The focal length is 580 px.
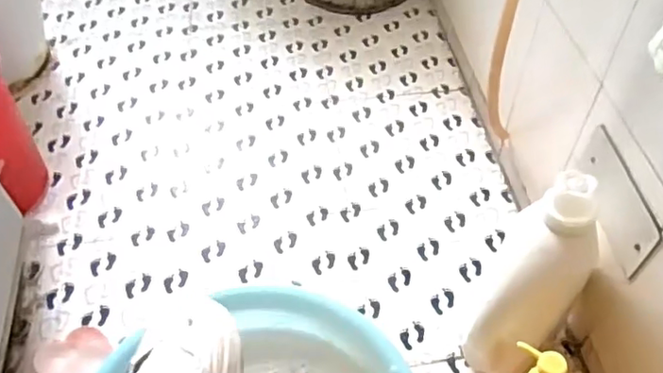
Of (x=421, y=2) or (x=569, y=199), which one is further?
(x=421, y=2)

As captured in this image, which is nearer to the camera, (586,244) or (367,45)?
(586,244)

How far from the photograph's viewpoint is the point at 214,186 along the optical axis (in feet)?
3.605

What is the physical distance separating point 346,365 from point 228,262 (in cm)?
40.1

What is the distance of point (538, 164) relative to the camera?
933 mm

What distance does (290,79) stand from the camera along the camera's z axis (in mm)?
1286

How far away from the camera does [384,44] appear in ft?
4.436

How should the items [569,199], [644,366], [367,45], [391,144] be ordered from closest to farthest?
[569,199], [644,366], [391,144], [367,45]

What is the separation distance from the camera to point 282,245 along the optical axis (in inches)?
39.76

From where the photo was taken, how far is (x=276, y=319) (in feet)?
2.252

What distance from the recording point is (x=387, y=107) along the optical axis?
47.92 inches

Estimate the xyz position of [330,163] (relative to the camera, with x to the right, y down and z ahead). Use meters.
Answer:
(-0.001, -0.044, 1.132)

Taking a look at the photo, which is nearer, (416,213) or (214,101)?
(416,213)

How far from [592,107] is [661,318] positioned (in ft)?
0.917

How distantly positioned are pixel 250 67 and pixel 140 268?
20.99 inches

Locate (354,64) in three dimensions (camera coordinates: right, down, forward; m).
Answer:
(0.054, -0.275, 1.312)

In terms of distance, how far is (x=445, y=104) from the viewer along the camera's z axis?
1217mm

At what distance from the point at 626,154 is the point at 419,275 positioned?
39.8 centimetres

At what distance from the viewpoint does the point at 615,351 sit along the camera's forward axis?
76.1cm

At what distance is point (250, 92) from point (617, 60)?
778 millimetres

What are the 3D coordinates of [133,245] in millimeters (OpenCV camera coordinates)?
(-340, 101, 1023)

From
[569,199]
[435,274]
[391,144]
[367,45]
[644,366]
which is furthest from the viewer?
[367,45]

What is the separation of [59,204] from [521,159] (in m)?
0.835
